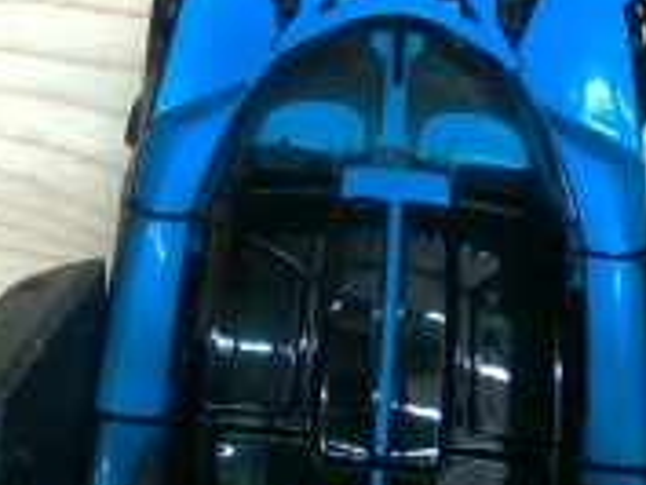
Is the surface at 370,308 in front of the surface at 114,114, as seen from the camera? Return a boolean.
true
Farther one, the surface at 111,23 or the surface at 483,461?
I'd go with the surface at 111,23.
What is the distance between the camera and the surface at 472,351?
Looks like 8.2 centimeters.
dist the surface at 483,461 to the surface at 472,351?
Just about 1.1 centimeters.
